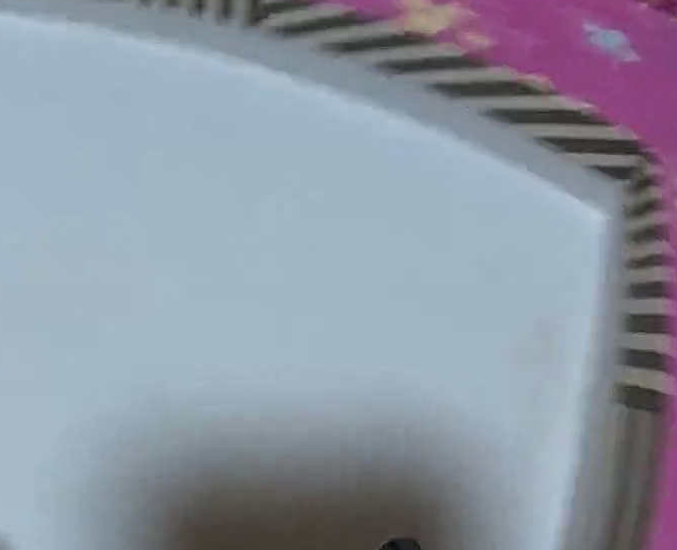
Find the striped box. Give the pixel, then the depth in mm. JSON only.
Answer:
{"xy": [261, 0], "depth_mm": 207}

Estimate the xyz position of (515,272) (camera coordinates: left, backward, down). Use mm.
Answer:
(-58, -194, -2)

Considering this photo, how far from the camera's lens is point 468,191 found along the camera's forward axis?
0.21m

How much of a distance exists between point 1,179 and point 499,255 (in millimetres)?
163

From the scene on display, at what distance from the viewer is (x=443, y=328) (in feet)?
0.58

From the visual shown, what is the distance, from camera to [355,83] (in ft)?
0.73

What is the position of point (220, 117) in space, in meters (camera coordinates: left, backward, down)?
(0.039, -0.209, -0.056)

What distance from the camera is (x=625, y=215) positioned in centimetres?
20.2

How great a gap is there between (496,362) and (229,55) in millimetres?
147

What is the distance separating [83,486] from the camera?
0.13m

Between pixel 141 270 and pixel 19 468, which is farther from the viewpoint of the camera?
pixel 141 270

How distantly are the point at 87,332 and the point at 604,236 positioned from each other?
0.18 m

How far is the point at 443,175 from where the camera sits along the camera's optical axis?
212mm

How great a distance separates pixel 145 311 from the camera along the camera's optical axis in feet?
0.52

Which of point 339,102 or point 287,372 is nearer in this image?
point 287,372

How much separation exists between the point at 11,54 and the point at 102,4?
4.3 cm

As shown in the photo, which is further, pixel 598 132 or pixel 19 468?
pixel 598 132

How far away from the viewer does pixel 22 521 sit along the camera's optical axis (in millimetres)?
120
